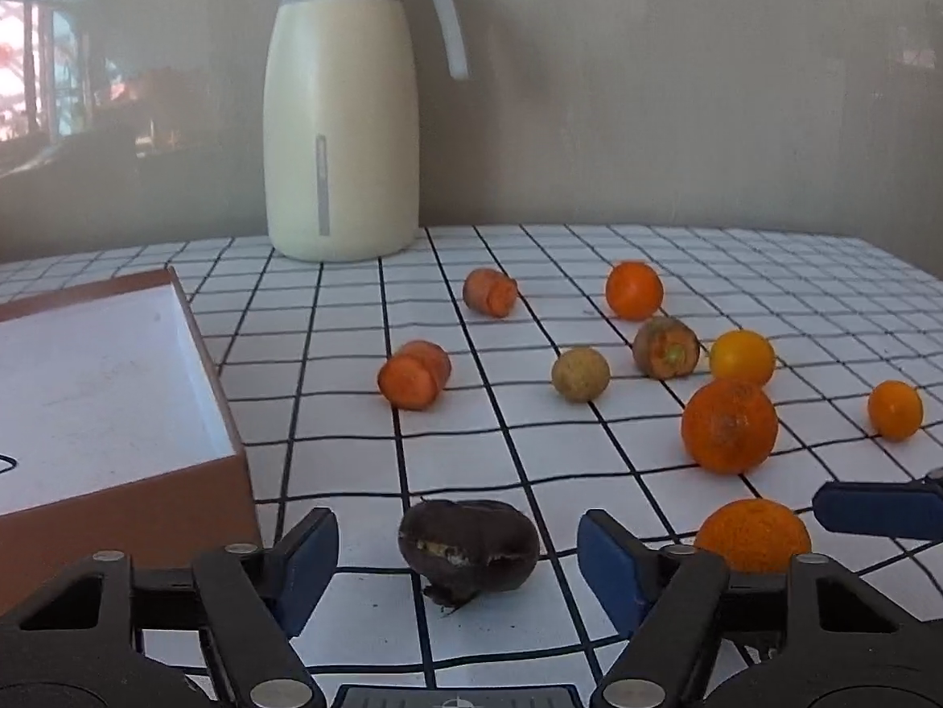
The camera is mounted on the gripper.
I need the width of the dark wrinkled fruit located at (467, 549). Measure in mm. 41 mm
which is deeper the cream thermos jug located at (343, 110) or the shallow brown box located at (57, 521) the cream thermos jug
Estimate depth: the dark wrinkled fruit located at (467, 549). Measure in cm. 16.7 cm
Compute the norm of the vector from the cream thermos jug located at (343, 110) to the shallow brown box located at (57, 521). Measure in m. 0.376 m
